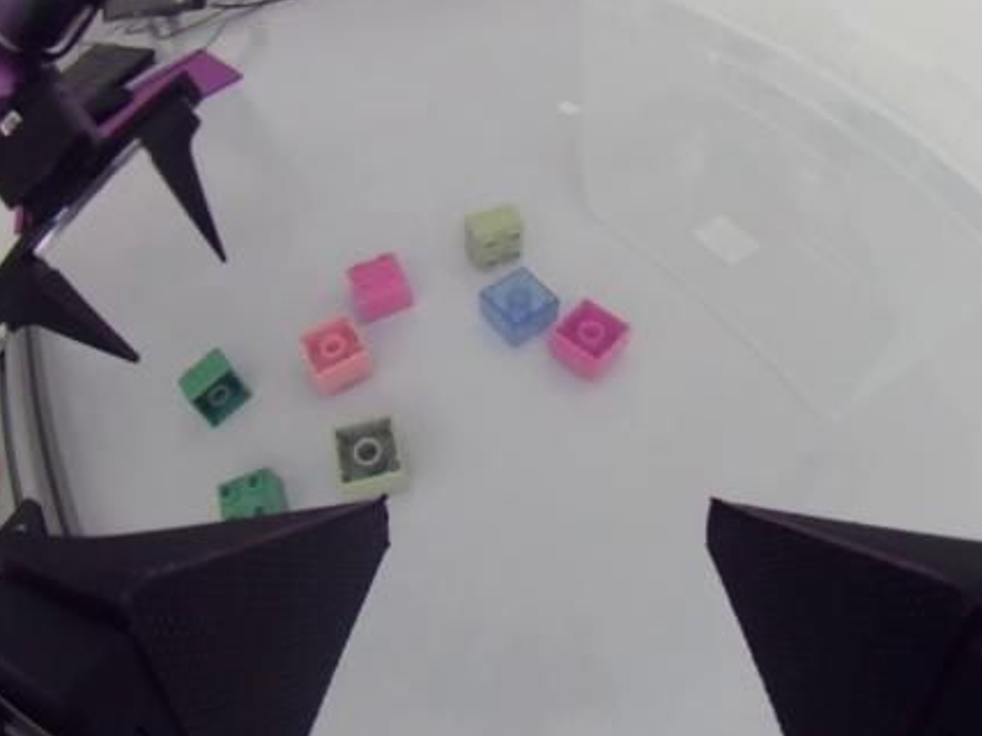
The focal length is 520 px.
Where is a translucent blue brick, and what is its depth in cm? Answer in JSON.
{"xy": [520, 304], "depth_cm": 28.3}
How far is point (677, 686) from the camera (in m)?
0.202
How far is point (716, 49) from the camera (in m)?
0.183
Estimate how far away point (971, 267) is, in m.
0.147
